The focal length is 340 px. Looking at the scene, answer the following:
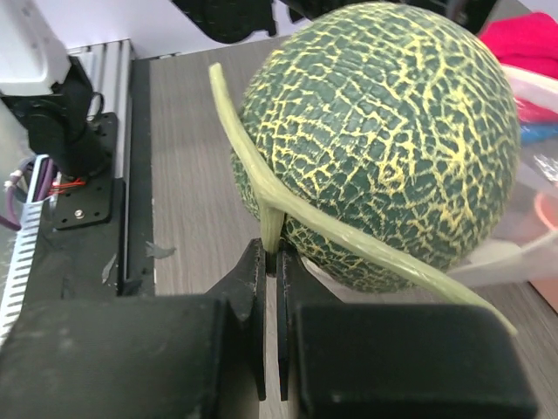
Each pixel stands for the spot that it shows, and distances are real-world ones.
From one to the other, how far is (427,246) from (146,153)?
45.6 centimetres

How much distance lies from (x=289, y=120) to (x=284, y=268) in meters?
0.049

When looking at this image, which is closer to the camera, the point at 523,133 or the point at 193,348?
the point at 193,348

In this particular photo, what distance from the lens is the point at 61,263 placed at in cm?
39.3

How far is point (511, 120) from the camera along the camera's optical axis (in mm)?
119

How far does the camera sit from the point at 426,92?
0.108 meters

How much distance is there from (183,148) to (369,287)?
40.2 centimetres

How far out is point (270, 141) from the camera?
0.118 meters

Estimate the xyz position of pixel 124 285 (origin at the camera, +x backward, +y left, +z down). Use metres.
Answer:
(-0.386, 0.178, 0.087)

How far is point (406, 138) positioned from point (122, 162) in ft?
1.492

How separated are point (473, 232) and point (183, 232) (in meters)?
0.343

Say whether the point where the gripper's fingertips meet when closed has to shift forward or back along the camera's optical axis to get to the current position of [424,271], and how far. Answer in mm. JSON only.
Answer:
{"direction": "back", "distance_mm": 44}

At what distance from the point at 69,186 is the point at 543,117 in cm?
62.2

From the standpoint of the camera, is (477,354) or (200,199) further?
(200,199)

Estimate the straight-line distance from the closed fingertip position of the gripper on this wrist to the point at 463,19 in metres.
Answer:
0.264

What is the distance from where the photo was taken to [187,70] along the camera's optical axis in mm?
584

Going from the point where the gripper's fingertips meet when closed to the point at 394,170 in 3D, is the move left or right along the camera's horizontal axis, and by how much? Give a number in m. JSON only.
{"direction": "right", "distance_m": 0.038}

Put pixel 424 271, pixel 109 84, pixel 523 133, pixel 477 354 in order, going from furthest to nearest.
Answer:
pixel 109 84
pixel 523 133
pixel 424 271
pixel 477 354

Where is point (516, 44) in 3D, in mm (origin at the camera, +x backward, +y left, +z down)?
(-506, -354, -246)

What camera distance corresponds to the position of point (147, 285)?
1.262ft

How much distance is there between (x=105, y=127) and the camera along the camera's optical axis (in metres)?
0.505

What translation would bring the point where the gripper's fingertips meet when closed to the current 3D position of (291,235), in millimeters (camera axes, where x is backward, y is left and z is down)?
(19, -7, -8)

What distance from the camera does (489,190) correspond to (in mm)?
117

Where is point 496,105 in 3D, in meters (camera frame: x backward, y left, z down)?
(-0.114, -0.073, -0.035)

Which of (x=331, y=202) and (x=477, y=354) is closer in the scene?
(x=477, y=354)

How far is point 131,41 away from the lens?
0.646 metres

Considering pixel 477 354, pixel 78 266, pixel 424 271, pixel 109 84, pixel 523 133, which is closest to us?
pixel 477 354
